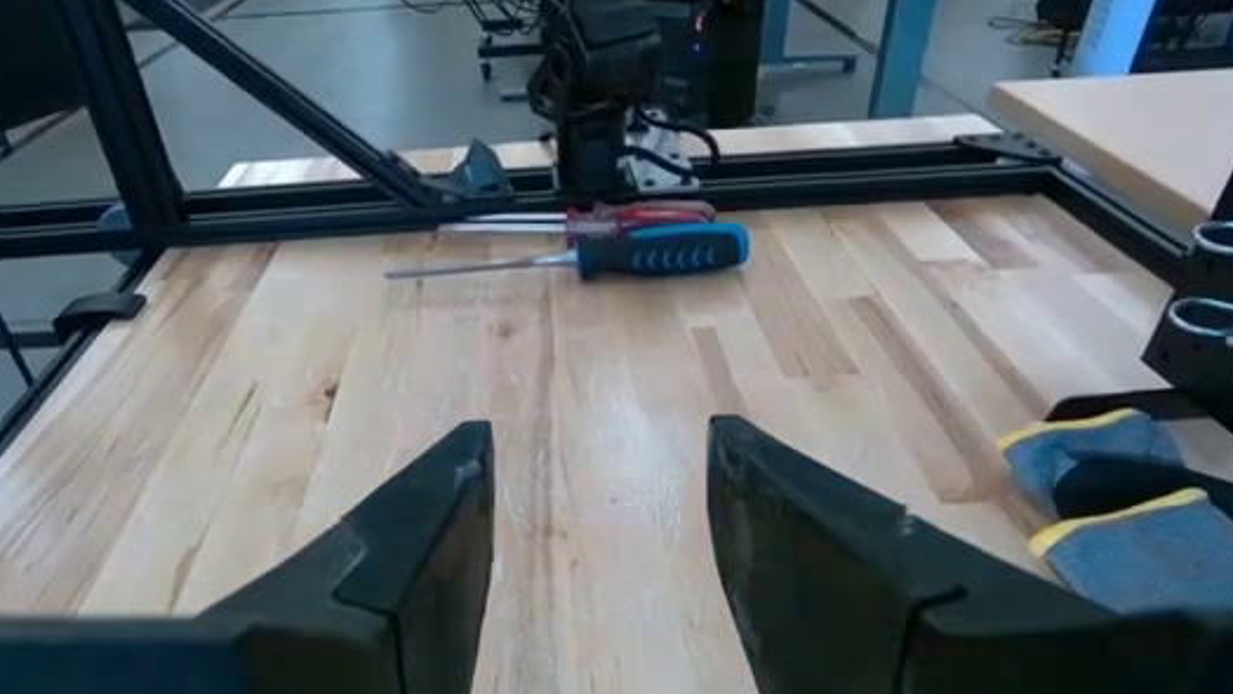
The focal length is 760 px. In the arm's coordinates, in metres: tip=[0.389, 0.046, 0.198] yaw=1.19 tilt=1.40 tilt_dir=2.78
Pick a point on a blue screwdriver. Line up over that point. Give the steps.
Blue screwdriver: pixel (674, 248)
Where the gripper would land: below the picture
Error right in the picture: about 0.077 m
Error up in the picture: about 0.397 m
Picture right, in the arm's axes = (cos(yaw), sin(yaw)) = (cos(1.19), sin(1.19)) = (0.372, 0.928)
Picture up, in the arm's axes = (-sin(yaw), cos(yaw)) = (-0.928, 0.372)
Move = error right * picture right + error up * picture up = 0.077 * (0.372, 0.928) + 0.397 * (-0.928, 0.372) = (-0.340, 0.219) m
Goal = tip + move = (0.389, 0.046) + (-0.340, 0.219) = (0.049, 0.265) m
Length of the move = sqrt((-0.340)^2 + 0.219^2) = 0.404 m
Lined up before the move (within 0.02 m)? 0.404 >= 0.02, so no
